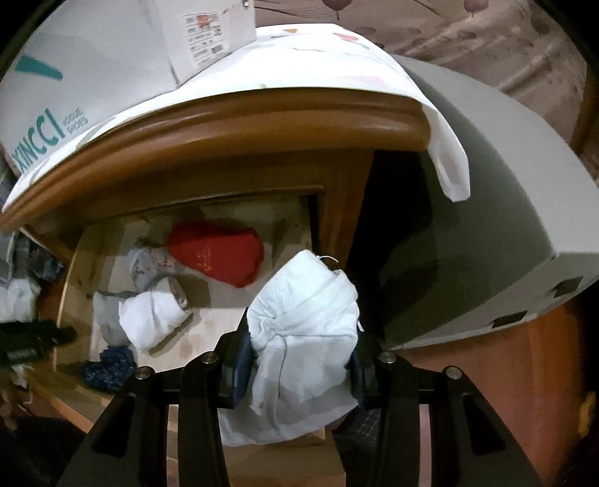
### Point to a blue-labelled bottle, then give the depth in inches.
I can't answer that: there isn't a blue-labelled bottle in the photo.

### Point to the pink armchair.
There isn't a pink armchair in this view.

